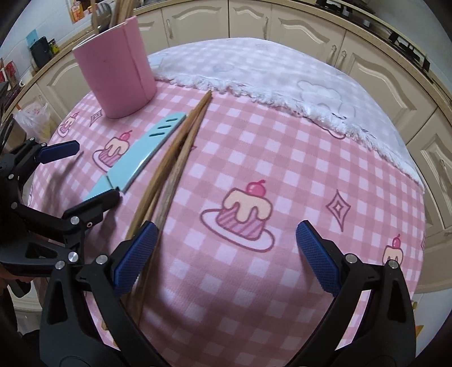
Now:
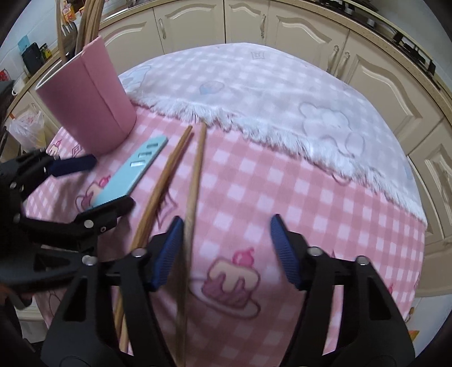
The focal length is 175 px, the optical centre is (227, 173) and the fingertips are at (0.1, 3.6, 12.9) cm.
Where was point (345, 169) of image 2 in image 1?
[339, 126]
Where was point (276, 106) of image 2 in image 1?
[278, 81]
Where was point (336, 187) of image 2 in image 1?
[333, 139]
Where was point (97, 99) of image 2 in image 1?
[129, 63]
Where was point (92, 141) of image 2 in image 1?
[117, 102]
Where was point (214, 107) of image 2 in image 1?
[226, 80]
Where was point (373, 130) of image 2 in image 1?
[363, 105]
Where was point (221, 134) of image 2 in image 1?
[233, 98]
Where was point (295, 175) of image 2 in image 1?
[296, 127]
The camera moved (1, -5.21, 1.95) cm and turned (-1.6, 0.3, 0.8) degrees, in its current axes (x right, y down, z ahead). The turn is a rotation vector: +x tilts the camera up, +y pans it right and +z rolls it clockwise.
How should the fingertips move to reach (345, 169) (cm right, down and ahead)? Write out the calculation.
Match in image 1: (339, 126)
Lens distortion: too large to triangulate
Estimated depth: about 13.4 cm
Right of the camera: about 10.8 cm
Down from the camera: about -0.4 cm
Offset = (right, down, depth) - fingertips = (10.8, -0.4, 13.4) - (0.1, 3.6, 12.9) = (10.7, -4.0, 0.5) cm
Would closing now pinch that exact spot? no
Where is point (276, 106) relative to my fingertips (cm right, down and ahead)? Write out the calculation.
Match in image 1: (278, 81)
Lens distortion: too large to triangulate
Estimated depth: about 17.1 cm
Right of the camera: about 5.2 cm
Down from the camera: about -7.2 cm
Offset = (right, down, depth) - fingertips = (5.2, -7.2, 17.1) - (0.1, 3.6, 12.9) = (5.1, -10.8, 4.2) cm
Would closing now pinch that exact spot? no
